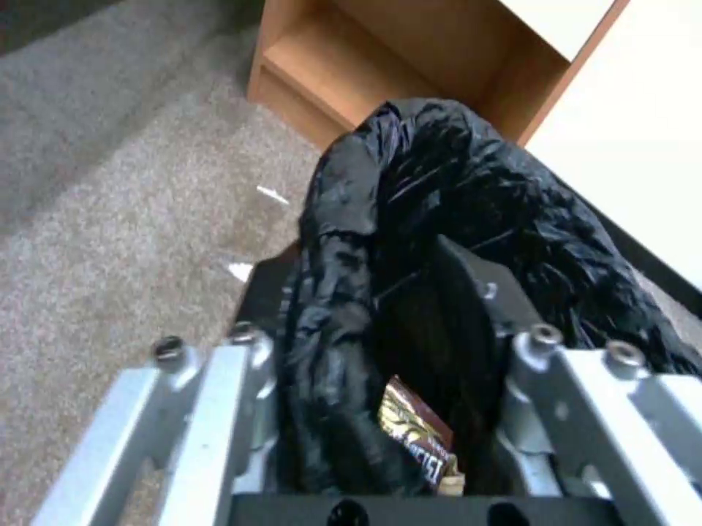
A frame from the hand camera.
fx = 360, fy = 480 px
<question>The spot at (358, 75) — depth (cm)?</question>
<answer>~63.4 centimeters</answer>
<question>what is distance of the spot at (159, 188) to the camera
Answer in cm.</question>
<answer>~42.5 centimeters</answer>
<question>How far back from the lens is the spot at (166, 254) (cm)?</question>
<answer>~38.9 centimeters</answer>
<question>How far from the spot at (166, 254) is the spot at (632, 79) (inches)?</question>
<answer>~35.7 inches</answer>
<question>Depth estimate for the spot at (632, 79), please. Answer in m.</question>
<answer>~0.734 meters</answer>
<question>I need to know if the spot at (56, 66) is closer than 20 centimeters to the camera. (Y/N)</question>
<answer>N</answer>
